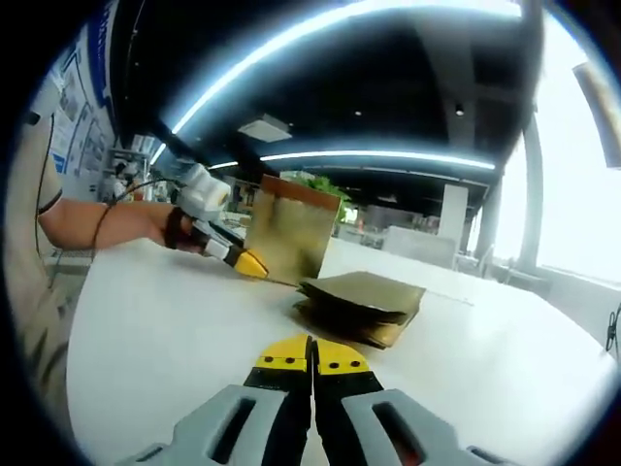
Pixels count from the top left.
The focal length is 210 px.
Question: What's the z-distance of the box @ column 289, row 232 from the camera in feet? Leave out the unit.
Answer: 1.0

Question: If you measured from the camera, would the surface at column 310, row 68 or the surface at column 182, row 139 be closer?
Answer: surface at column 310, row 68

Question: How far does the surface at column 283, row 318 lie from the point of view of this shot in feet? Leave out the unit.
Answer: 0.7

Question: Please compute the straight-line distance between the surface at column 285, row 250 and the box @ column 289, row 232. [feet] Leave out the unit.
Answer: 0.1

